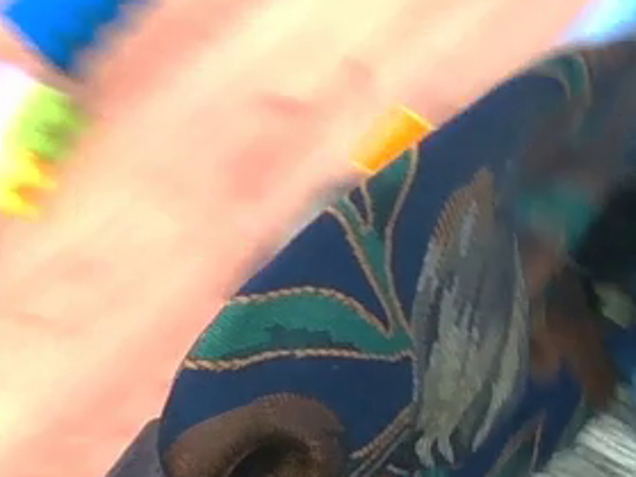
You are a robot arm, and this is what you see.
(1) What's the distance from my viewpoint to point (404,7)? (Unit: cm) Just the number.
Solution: 47.0
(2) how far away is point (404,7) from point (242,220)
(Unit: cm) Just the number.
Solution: 12.4
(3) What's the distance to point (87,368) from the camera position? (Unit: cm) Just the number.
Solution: 46.1
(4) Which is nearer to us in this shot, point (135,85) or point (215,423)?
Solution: point (215,423)
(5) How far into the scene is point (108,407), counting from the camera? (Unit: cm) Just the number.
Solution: 45.4
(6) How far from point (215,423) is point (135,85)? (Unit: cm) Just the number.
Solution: 39.4
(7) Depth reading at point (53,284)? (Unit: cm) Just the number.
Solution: 47.5
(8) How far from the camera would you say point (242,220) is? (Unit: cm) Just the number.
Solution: 46.2
